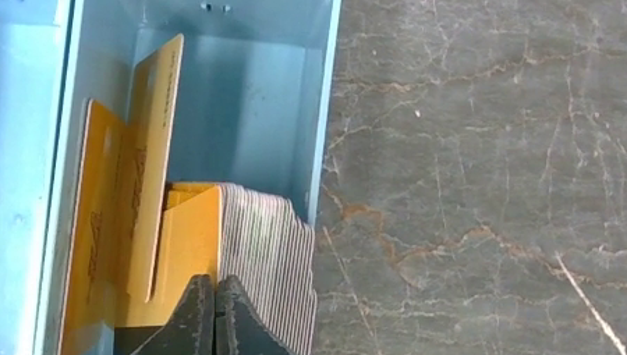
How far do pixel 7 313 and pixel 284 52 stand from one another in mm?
153

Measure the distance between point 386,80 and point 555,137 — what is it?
6.8 cm

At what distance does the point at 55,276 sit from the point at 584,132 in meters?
0.202

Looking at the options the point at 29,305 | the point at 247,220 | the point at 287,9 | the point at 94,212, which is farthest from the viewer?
the point at 29,305

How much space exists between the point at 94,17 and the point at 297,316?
0.345ft

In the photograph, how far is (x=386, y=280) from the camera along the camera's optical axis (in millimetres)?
241

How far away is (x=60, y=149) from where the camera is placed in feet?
0.531

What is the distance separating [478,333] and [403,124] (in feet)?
0.284

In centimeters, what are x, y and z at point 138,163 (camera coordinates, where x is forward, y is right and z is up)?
(19.9, -5.9, 0.5)

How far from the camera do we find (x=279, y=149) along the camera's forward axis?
0.239m

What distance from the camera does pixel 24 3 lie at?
0.208m

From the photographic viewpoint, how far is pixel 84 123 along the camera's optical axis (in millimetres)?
175

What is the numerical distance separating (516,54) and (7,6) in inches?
7.62

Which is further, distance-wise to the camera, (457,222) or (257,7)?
(457,222)

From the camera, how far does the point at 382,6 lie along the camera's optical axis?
248 millimetres

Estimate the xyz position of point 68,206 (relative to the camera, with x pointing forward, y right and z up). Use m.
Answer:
(0.168, -0.071, -0.008)

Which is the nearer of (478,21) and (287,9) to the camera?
(287,9)

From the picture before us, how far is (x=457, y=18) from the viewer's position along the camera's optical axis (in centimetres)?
25.0

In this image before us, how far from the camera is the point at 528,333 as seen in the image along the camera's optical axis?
24.4 cm

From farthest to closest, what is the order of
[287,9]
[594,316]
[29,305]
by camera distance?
[594,316]
[29,305]
[287,9]

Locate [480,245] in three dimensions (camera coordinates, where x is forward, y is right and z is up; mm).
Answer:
(244, 63, -27)

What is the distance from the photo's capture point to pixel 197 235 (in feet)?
0.536

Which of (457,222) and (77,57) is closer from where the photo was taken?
(77,57)
